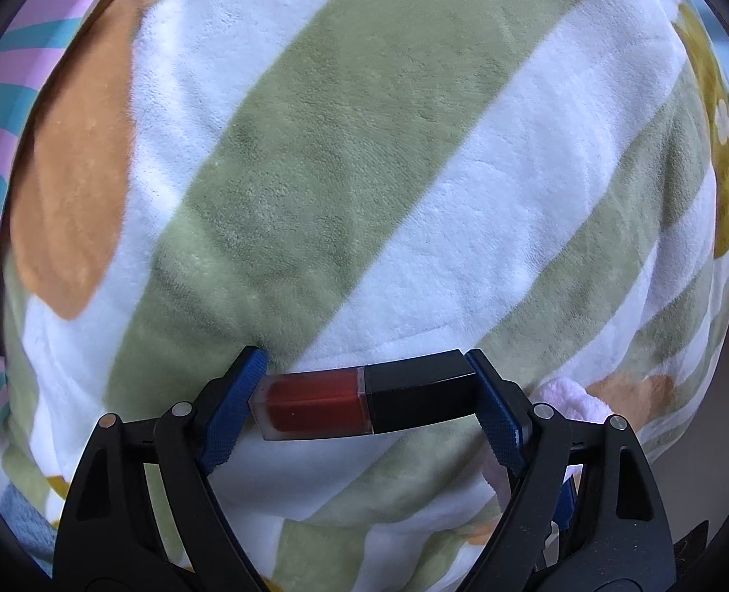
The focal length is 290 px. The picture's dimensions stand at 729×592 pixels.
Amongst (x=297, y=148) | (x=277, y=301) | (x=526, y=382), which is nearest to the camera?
(x=297, y=148)

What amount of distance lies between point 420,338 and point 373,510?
0.139m

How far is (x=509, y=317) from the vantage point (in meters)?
0.121

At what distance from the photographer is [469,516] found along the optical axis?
0.600 ft

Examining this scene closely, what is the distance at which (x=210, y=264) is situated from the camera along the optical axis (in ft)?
0.332

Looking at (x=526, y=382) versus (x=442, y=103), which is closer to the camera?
(x=442, y=103)

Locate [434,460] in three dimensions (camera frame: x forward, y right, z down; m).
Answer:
(0.152, 0.042, 0.100)

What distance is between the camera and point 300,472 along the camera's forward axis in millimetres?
138

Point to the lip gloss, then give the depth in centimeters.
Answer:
(360,400), 9.8 centimeters

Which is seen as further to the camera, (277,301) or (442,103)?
(277,301)

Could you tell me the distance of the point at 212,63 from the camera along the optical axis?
0.071m

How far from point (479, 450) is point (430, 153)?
0.556ft

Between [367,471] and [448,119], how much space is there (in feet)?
0.582

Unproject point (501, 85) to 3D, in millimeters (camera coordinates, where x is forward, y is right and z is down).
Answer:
(79, 52, -78)

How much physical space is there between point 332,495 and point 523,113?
0.726 ft

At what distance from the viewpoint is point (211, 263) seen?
3.98 inches

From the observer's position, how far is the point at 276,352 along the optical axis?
0.117 m

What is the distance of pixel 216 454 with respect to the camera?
0.067m
